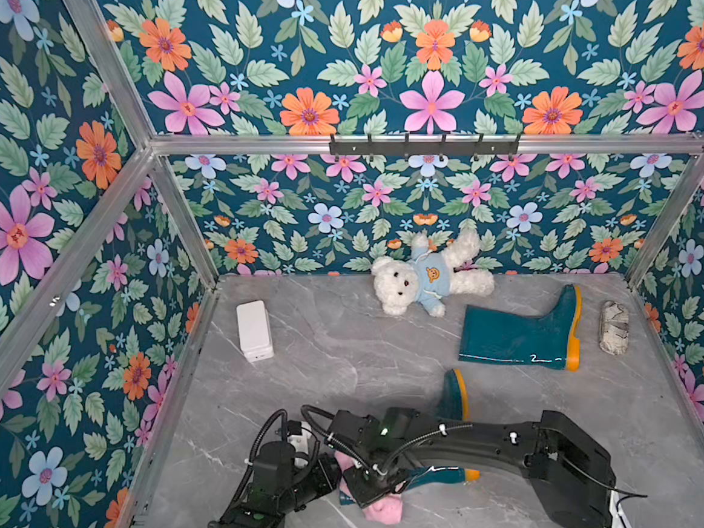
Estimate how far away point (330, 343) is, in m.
1.093
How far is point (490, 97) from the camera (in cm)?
88.9
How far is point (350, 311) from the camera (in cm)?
115.9
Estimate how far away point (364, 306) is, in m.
1.170
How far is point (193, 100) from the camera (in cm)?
88.9
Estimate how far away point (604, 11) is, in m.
0.767
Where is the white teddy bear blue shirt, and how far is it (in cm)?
(430, 274), 111.5 cm
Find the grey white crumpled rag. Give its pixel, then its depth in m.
(614, 333), 1.065 m
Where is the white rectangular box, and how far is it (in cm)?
(253, 332), 105.4 cm
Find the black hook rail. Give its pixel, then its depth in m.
(469, 145), 0.943 m
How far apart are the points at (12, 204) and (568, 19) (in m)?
0.944
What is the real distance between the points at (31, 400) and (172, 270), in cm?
47.3
